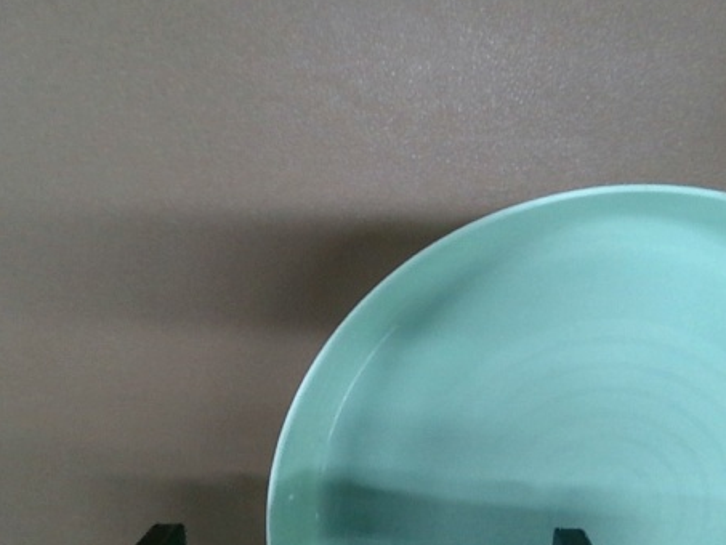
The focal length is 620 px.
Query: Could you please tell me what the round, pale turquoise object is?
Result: A plate or shallow dish
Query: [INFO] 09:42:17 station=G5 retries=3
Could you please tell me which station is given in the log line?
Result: G5
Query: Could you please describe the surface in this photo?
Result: It is a plain, smooth, brownish-grey surface.
Query: Where along the depth axis is point column 399, row 515, counting from the camera in meters?
Result: It's 0.174 metres away.
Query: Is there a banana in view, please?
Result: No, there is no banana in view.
